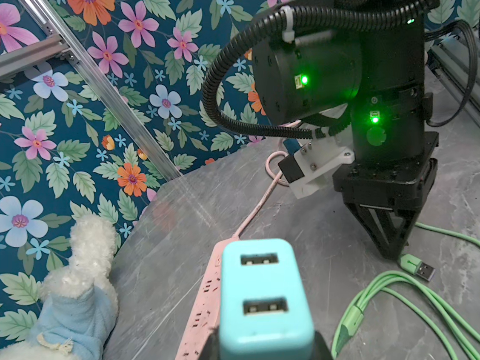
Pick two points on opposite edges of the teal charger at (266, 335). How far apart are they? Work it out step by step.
Real size ≈ 2.6 cm
Edge pixels: (219, 338), (314, 333)
Apparent size = √((314 − 219)² + (338 − 333)²) = 95 px
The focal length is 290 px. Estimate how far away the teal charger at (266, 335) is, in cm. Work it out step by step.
Depth = focal length × real size / apparent size = 290 × 2.6 / 95 = 7.9 cm
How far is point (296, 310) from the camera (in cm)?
7.9
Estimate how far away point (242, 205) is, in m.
0.534
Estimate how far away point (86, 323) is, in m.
0.373
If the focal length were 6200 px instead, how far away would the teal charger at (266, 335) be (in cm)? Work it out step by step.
Depth = focal length × real size / apparent size = 6200 × 2.6 / 95 = 169.7 cm
